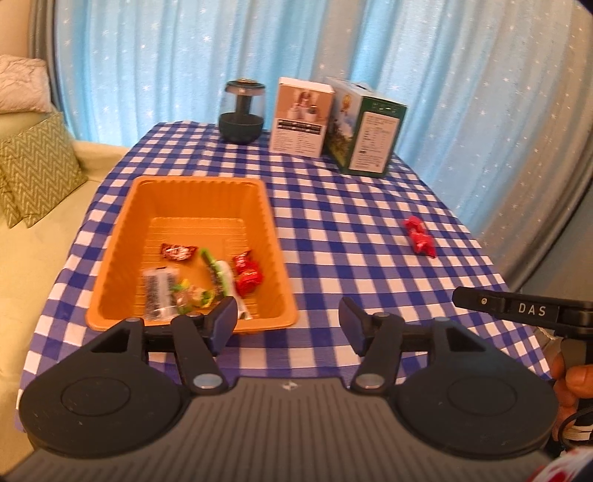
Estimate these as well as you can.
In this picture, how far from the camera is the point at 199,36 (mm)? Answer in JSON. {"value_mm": 765}
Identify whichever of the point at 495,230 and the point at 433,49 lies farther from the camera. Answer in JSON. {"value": "point at 495,230"}
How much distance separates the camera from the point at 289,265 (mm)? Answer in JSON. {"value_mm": 407}
